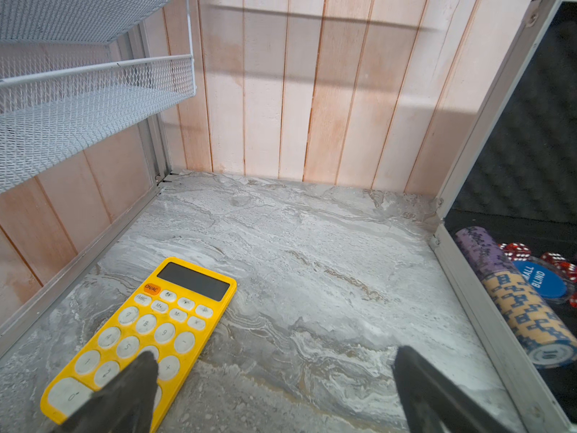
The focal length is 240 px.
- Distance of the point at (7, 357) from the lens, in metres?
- The depth is 0.180 metres.
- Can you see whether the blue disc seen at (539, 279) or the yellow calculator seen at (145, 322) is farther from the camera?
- It would be the blue disc.
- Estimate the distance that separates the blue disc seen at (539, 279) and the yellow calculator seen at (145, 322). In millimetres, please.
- It comes to 393 millimetres.
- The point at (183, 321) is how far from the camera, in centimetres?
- I'd say 20.3 centimetres.
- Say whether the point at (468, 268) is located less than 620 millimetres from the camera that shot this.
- Yes.
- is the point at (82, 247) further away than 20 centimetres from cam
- Yes.
